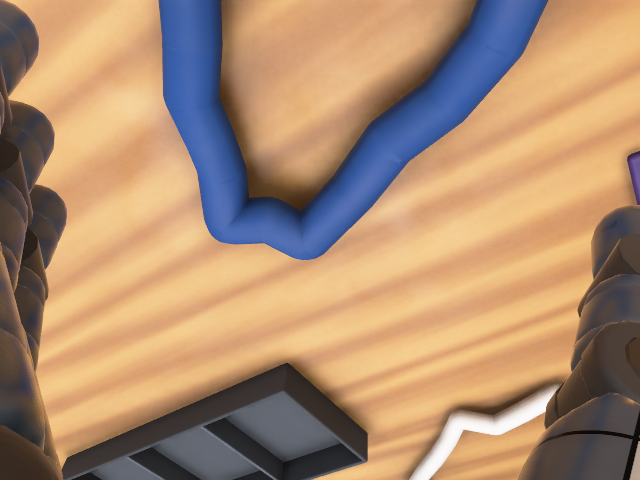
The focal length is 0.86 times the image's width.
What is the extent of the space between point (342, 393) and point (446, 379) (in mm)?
66

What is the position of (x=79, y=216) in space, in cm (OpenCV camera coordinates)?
(-12.1, -1.2, 27.8)

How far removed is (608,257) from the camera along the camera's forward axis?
12.1cm

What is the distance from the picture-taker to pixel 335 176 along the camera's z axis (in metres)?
0.240

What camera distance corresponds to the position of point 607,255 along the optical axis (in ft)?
0.406

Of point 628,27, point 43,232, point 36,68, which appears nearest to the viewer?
point 43,232

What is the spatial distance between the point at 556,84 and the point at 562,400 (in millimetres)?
160

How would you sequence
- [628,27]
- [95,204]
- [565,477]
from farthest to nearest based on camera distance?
[95,204]
[628,27]
[565,477]

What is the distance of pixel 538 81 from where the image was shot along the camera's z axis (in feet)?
0.720

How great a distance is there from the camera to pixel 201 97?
0.210 meters

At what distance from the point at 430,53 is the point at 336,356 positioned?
0.188 meters

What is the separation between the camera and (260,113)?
236 mm

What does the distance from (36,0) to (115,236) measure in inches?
4.55

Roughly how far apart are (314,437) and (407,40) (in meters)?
0.276

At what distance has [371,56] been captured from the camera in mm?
218

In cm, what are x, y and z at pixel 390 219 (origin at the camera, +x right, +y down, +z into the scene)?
(3.4, -1.0, 26.7)

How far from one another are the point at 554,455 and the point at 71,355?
334 millimetres

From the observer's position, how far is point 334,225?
0.798 ft

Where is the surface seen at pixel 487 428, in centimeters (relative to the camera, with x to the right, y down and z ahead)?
(10.4, 11.7, 34.5)

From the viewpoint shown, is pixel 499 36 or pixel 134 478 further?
pixel 134 478

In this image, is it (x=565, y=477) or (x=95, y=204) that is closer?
(x=565, y=477)

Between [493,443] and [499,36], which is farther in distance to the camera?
[493,443]

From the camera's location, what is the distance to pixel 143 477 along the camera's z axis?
0.436m
